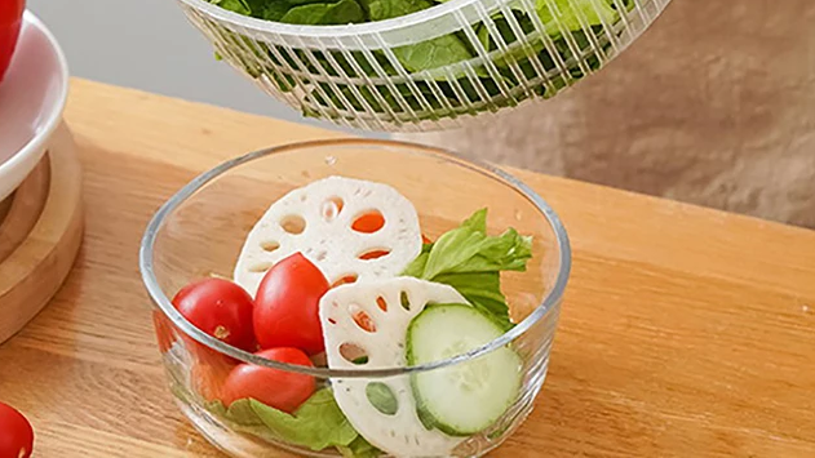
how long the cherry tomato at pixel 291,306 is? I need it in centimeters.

Roughly 3.1 cm.

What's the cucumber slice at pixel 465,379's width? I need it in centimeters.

Roughly 4.4 cm.

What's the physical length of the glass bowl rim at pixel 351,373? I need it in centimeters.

Roughly 14.5 cm.

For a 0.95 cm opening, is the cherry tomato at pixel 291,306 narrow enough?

No.

